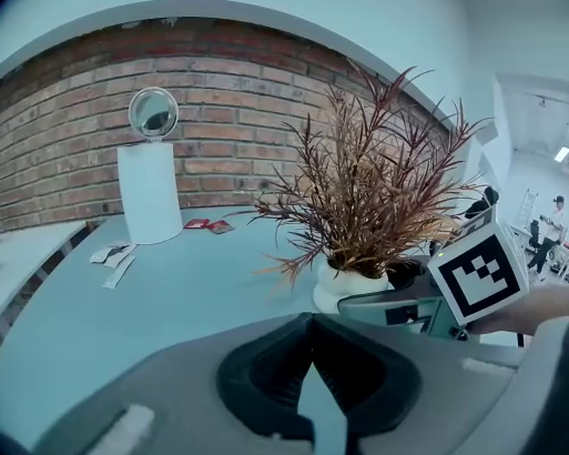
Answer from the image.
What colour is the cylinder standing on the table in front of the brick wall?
White
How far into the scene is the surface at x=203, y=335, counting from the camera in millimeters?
Maybe 170 millimetres.
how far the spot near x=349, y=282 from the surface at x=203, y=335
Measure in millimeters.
It's about 183 millimetres.
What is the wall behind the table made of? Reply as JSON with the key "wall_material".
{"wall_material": "brick"}
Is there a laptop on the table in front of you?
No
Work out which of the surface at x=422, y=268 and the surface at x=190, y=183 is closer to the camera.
The surface at x=422, y=268 is nearer the lens.
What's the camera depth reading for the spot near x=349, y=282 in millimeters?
It's roughly 174 millimetres from the lens.
